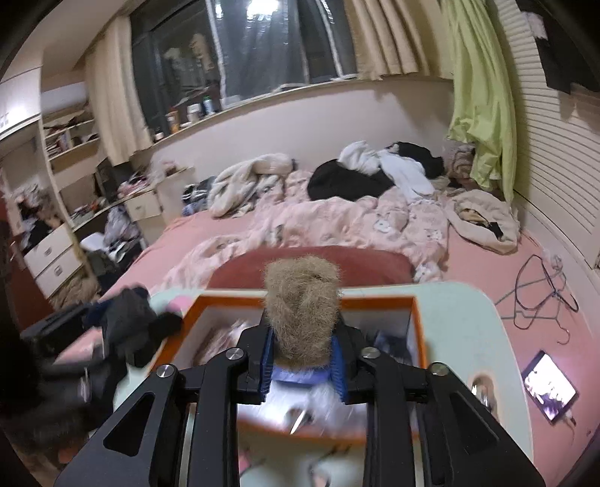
pink bed position in the image:
(487, 269)
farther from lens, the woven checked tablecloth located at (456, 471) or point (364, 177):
No woven checked tablecloth in this image
the dark red cushion located at (366, 267) depth (centimeters):
34.3
Distance (point (266, 71), the pale mint-green desk located at (468, 318)) (centimeters):
145.3
